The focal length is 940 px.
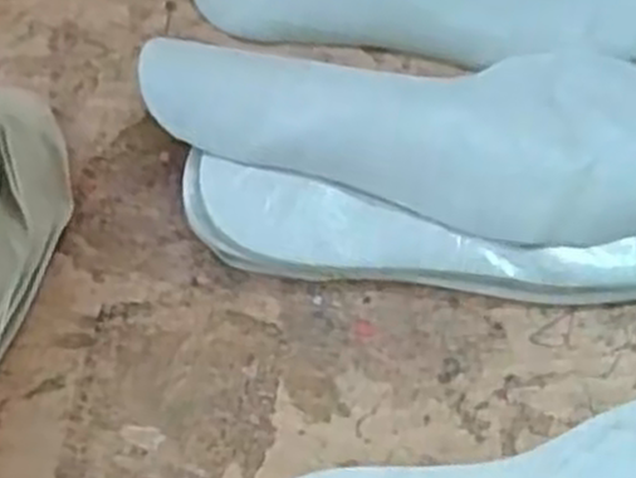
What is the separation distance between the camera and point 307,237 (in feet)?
1.230

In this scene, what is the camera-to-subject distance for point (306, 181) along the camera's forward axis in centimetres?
37.6

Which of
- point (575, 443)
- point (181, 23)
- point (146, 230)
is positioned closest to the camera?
point (575, 443)

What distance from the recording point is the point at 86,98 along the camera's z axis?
428mm

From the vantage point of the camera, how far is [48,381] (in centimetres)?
36.7

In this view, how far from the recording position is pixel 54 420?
359 millimetres

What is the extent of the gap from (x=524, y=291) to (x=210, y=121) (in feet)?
0.461

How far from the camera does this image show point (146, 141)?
1.368ft

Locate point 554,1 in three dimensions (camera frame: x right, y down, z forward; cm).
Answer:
(10.6, -10.4, 42.8)

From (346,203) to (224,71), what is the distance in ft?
0.233

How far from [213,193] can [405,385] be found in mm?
107

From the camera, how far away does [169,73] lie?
1.275 ft

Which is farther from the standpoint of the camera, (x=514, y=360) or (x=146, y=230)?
(x=146, y=230)

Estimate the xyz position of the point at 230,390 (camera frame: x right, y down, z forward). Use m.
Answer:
(-0.033, 0.059, 0.360)

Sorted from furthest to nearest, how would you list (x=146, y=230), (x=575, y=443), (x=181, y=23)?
(x=181, y=23) → (x=146, y=230) → (x=575, y=443)

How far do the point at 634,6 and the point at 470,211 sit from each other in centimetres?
13.5

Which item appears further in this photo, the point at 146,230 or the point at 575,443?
the point at 146,230

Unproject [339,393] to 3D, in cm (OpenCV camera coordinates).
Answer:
(0.9, 5.9, 35.5)

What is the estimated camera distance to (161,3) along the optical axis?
1.490 ft

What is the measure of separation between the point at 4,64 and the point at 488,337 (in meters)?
0.248

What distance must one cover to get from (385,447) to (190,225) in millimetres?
120

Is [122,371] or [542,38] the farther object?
[542,38]

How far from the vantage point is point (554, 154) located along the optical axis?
1.202ft
